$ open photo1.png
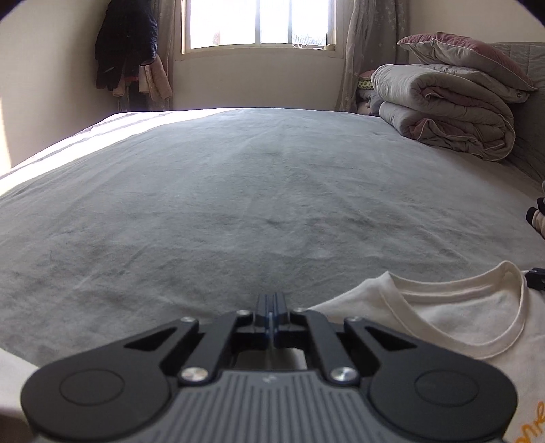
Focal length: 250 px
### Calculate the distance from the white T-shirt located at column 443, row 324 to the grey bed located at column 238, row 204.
0.228 m

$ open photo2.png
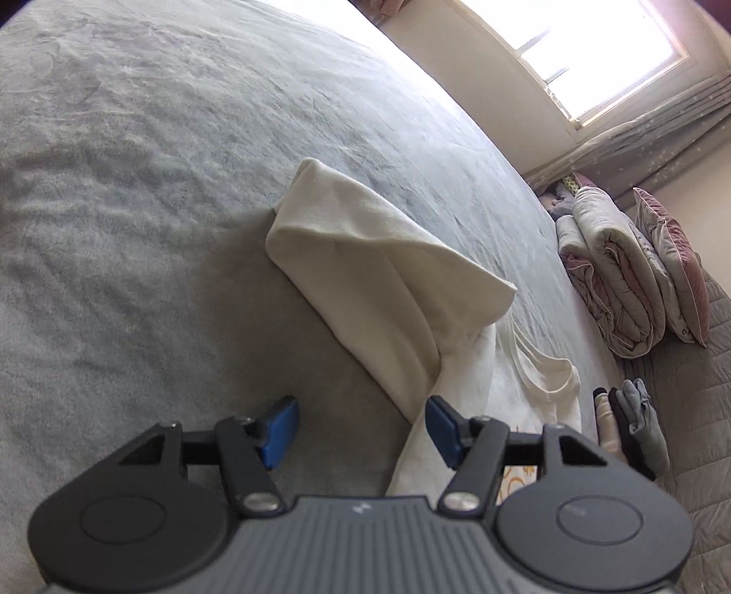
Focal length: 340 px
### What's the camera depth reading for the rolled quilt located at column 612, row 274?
0.866 m

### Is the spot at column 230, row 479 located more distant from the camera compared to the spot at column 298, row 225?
No

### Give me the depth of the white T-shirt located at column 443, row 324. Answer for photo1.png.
0.136 m

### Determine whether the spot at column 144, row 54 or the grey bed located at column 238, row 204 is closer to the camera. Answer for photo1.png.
The grey bed located at column 238, row 204

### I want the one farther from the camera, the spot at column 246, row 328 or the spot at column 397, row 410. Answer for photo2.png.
The spot at column 397, row 410

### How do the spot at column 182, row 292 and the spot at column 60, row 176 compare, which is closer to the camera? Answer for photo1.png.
The spot at column 182, row 292

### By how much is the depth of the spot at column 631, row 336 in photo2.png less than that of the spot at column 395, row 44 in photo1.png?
0.624 m

